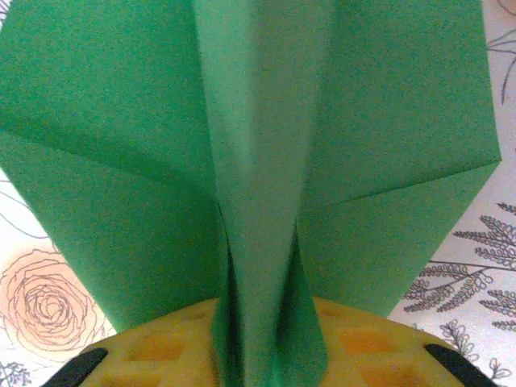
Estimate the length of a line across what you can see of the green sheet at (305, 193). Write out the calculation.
Physical size ≈ 12.1 cm
Edges: (20, 193), (475, 193)
Apparent size = 475 - 20 = 455 px
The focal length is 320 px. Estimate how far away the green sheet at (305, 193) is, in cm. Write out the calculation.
Depth = focal length · physical size / apparent size = 320 · 12.1 / 455 = 8.5 cm
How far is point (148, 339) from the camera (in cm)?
6.9
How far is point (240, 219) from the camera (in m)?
0.08
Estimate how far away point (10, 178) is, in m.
0.08
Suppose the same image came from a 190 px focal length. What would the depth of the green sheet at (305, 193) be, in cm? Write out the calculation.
Depth = focal length · physical size / apparent size = 190 · 12.1 / 455 = 5.1 cm
